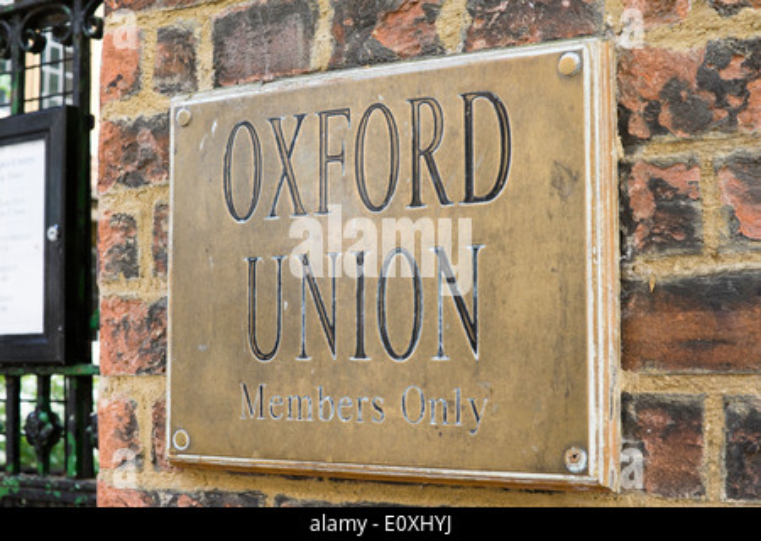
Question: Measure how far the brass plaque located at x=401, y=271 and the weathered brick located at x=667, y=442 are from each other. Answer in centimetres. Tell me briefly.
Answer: Looks like 20.5 centimeters.

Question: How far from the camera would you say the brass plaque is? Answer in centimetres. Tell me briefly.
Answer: 92.3 centimeters or so.

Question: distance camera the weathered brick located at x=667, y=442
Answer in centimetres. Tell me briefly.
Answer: 85.8 centimeters.

